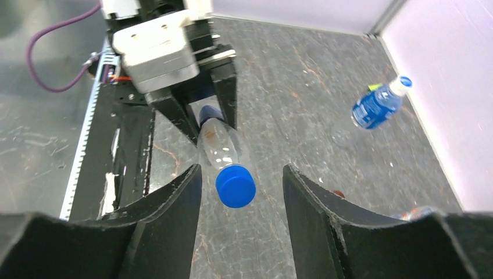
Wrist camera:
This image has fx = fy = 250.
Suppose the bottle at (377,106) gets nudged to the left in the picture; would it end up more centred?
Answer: yes
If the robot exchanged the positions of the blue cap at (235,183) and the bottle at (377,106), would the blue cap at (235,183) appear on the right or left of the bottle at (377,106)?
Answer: right
